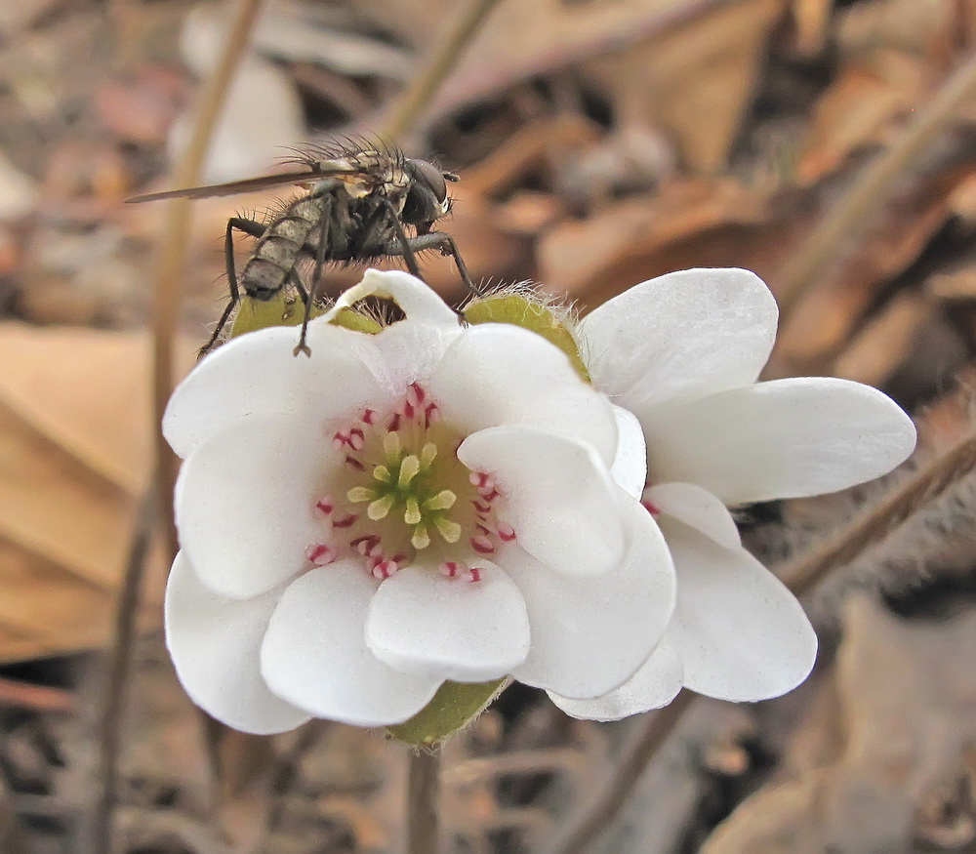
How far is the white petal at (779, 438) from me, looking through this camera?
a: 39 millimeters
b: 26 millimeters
a: 39 millimeters
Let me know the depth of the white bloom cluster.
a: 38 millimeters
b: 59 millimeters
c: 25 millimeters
a: 38 millimeters
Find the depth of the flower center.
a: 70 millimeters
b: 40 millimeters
b: 40 millimeters
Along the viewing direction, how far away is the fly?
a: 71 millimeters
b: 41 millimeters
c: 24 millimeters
b: 41 millimeters
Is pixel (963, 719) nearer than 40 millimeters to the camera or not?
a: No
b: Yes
a: No
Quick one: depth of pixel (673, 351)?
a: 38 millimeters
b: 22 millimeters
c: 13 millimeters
a: 38 millimeters
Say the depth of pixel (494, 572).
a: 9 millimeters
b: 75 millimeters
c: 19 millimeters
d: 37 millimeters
d: 37 millimeters
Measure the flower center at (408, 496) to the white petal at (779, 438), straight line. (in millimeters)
10 millimeters
